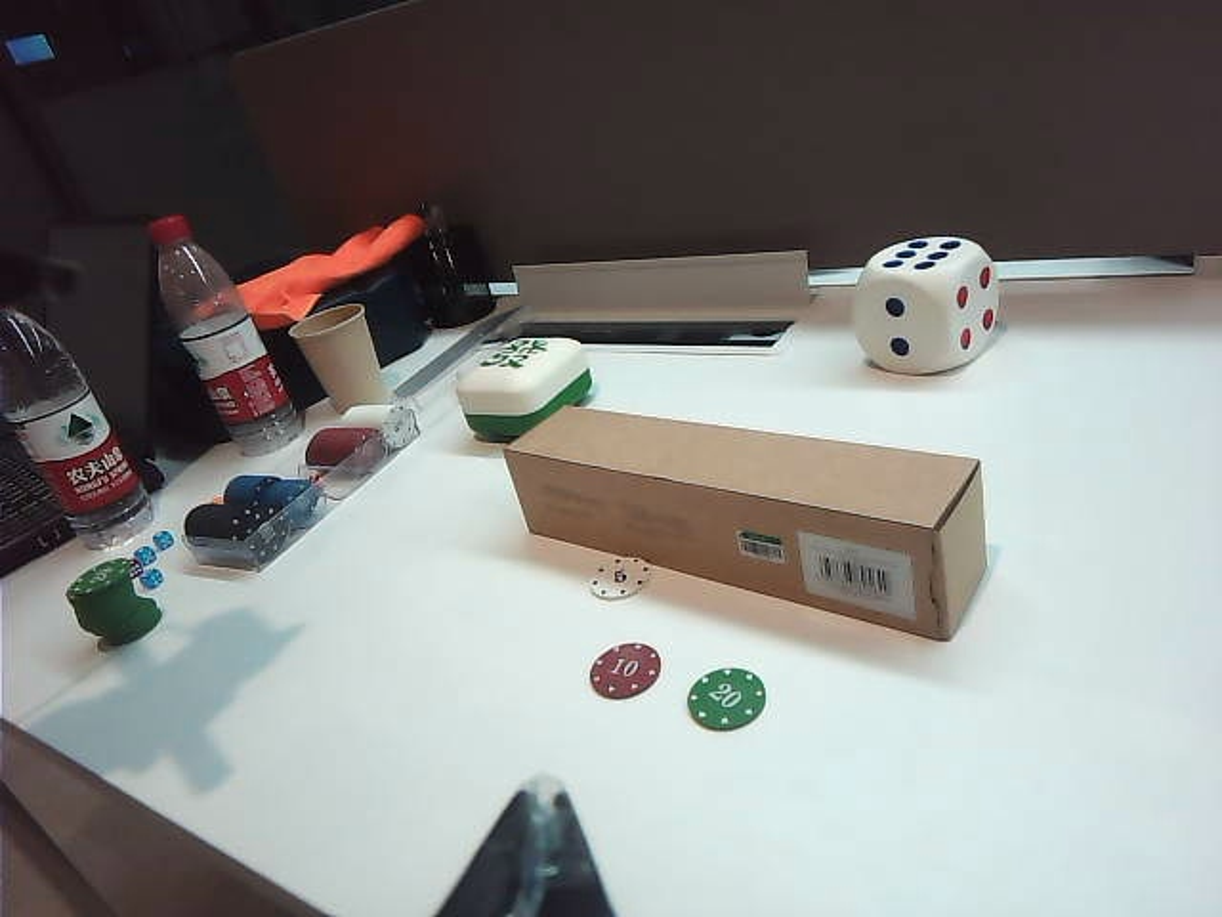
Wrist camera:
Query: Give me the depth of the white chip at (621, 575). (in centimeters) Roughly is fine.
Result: That's 53 cm.
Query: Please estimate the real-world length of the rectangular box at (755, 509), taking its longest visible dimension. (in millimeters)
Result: 292 mm.
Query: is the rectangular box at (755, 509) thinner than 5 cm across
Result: no
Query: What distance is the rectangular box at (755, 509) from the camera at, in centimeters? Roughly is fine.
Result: Depth: 46 cm.
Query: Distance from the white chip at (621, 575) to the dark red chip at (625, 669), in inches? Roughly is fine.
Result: About 3 in apart.
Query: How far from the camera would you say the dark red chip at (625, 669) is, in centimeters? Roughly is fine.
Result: The dark red chip at (625, 669) sits about 46 cm away.
